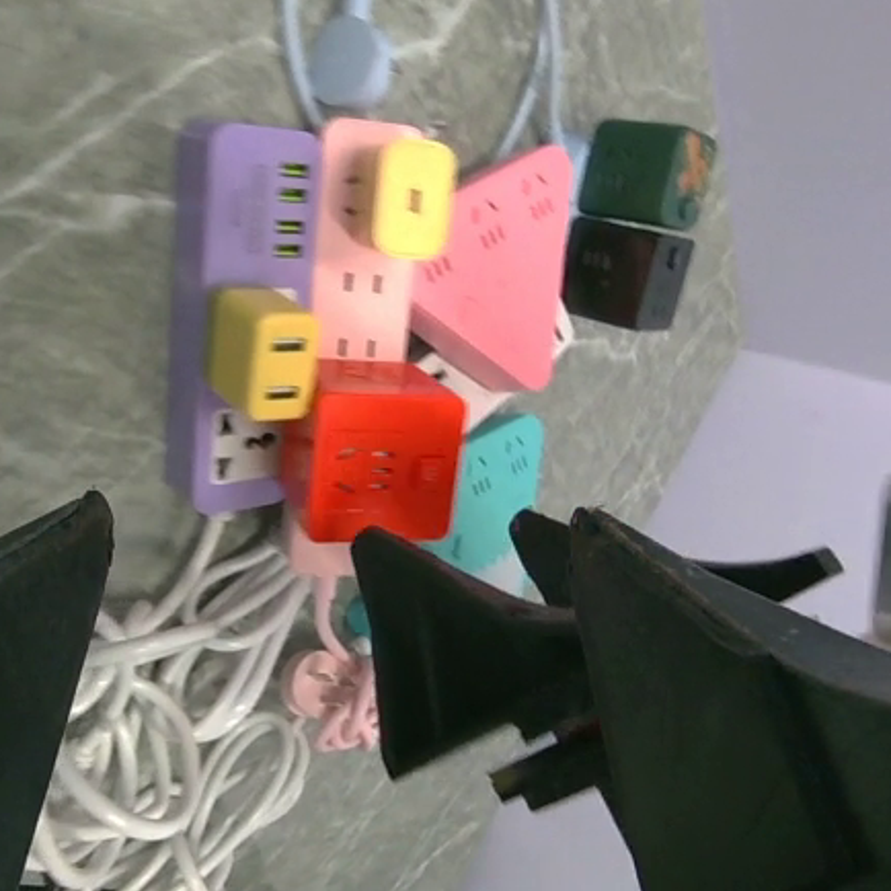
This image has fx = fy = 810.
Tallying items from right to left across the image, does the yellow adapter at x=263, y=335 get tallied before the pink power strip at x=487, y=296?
No
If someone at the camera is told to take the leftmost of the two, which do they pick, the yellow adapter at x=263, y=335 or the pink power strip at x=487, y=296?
The yellow adapter
